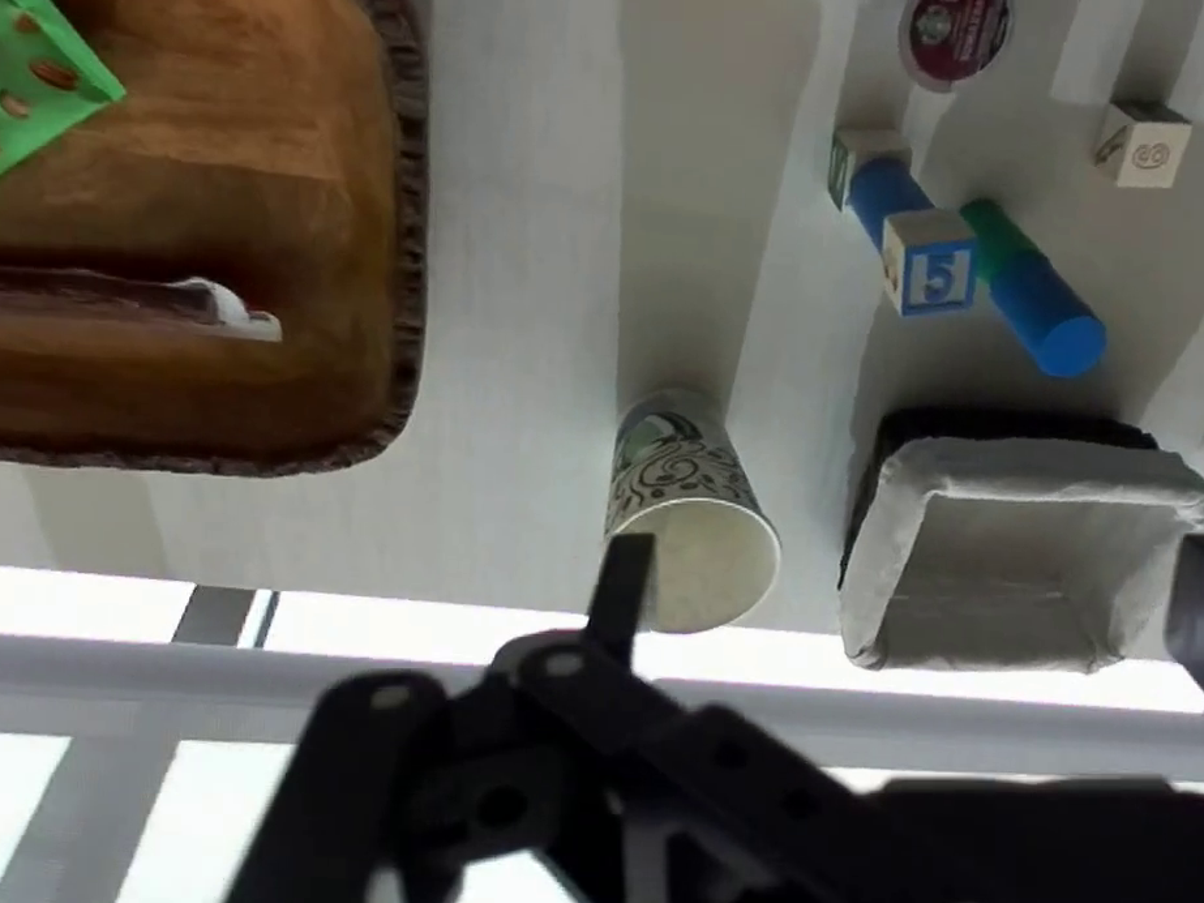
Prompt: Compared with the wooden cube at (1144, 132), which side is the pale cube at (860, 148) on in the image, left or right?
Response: Left

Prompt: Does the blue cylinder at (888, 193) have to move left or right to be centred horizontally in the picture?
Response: Left

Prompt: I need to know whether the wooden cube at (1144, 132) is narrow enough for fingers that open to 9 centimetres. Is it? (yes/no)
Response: Yes

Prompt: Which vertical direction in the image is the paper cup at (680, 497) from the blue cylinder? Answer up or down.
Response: Down

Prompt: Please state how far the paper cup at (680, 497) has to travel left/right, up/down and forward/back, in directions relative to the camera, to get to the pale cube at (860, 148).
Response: Right: 8.0 centimetres; up: 15.6 centimetres; forward: 0.3 centimetres

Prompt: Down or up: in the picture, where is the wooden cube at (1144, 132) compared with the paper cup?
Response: Up

